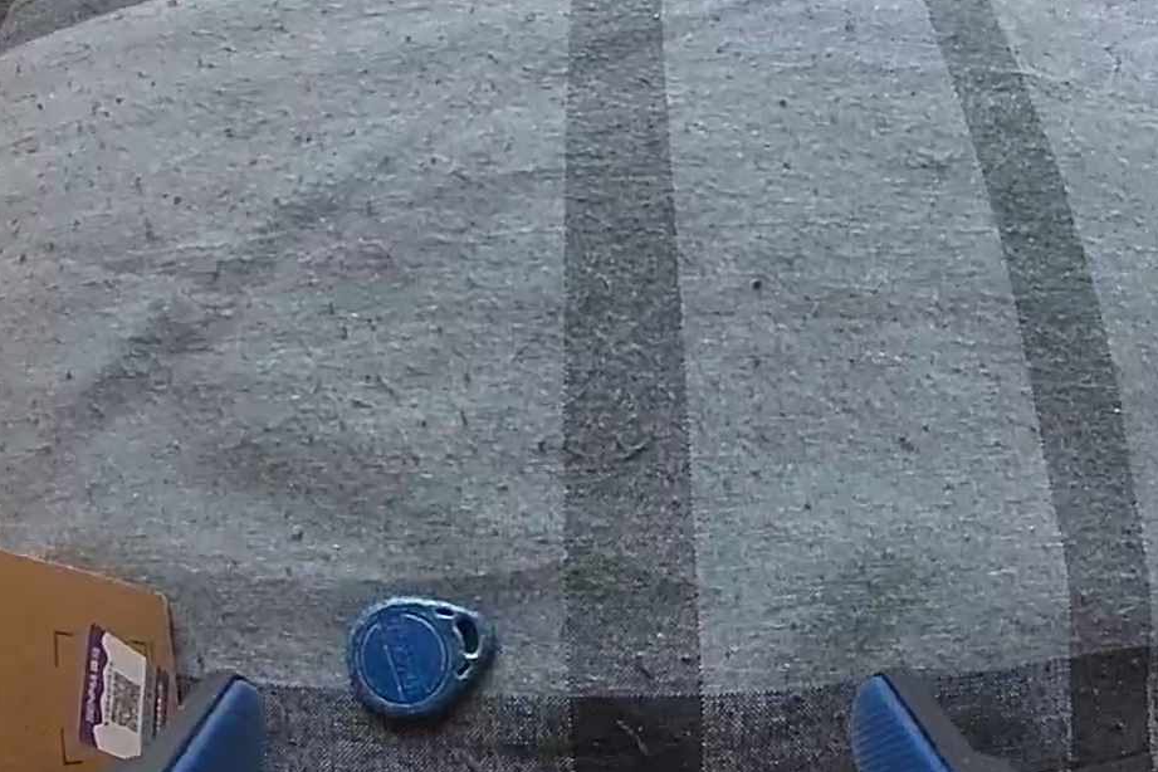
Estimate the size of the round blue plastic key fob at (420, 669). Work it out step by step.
Physical size: about 2.6 cm
Edges: (420, 599), (420, 718)
Size in pixels = 718 - 599 = 119 px
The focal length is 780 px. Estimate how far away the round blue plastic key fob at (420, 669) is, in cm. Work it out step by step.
Distance = focal length * physical size / size in pixels = 780 * 2.6 / 119 = 17.0 cm
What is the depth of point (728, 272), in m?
0.183
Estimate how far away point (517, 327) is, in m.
0.184
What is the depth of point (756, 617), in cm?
16.1
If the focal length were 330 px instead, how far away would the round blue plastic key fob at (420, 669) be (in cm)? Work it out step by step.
Distance = focal length * physical size / size in pixels = 330 * 2.6 / 119 = 7.2 cm
